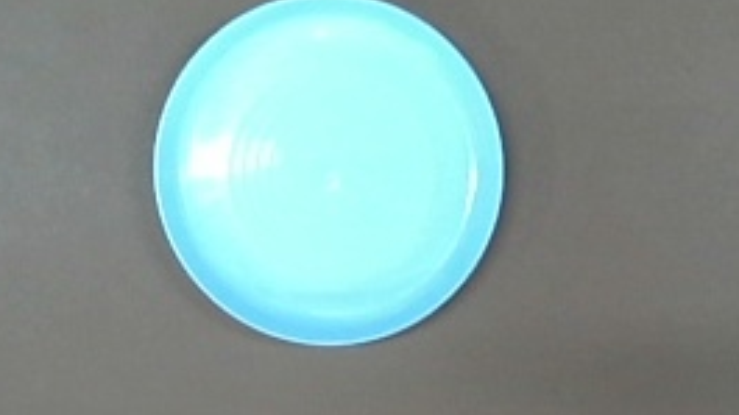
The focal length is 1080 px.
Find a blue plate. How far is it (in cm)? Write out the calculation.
Location: (330, 171)
Edge pixels: (203, 44), (454, 294)
Span in pixels = √((454 − 203)² + (294 − 44)²) = 354 px
Physical span ≈ 18.7 cm
Depth = focal length × physical span ÷ span in pixels = 1080 × 18.7 ÷ 354 = 57.1 cm
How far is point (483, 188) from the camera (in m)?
0.585
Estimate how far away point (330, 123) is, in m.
0.585
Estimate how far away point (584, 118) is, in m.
0.596
